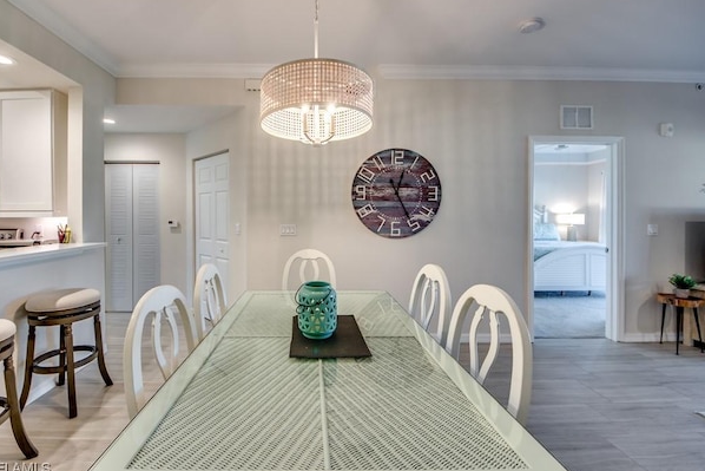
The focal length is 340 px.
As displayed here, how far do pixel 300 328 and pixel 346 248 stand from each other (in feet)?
5.93

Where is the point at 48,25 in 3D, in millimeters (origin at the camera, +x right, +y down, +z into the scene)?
(-2148, -1486, 2331)

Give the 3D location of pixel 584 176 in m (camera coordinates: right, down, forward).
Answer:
(4.45, -1.14, 6.57)

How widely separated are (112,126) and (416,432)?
460 centimetres

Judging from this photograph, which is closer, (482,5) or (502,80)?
(482,5)

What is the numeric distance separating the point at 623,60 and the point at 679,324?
2513 millimetres

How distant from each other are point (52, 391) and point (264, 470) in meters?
2.62

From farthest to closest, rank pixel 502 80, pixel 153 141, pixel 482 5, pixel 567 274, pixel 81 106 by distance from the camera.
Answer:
pixel 567 274, pixel 153 141, pixel 502 80, pixel 81 106, pixel 482 5

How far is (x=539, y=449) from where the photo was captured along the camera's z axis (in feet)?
2.41

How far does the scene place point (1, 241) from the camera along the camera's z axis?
9.82ft

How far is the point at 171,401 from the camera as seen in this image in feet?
2.95

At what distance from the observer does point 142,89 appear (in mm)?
3119

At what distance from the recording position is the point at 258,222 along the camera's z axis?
10.5ft

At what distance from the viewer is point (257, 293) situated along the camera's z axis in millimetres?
2179

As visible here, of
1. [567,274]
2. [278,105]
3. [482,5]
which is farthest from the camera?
[567,274]

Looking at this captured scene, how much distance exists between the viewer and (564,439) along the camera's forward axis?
193 centimetres

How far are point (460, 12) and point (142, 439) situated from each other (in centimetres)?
281

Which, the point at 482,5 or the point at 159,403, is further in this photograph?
the point at 482,5

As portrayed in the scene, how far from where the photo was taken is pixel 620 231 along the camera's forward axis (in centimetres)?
337

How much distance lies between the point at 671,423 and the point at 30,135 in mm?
5006

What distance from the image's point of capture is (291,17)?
7.70 feet

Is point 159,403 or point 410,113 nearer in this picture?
point 159,403

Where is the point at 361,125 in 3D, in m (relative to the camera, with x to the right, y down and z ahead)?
(0.04, -0.54, 1.66)
